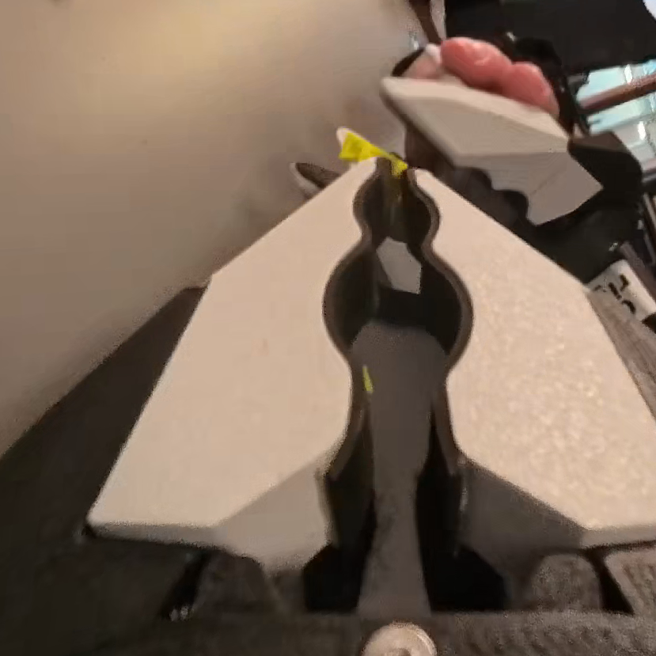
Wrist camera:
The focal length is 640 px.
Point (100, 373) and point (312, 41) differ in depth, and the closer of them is point (100, 373).
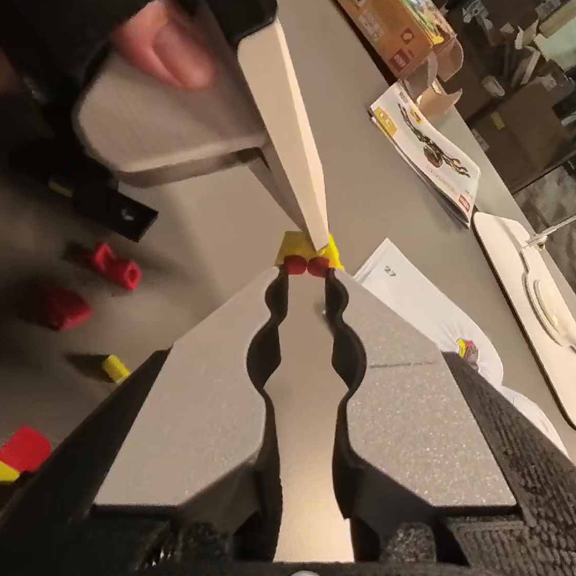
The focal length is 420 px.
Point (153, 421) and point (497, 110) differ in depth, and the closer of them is point (153, 421).
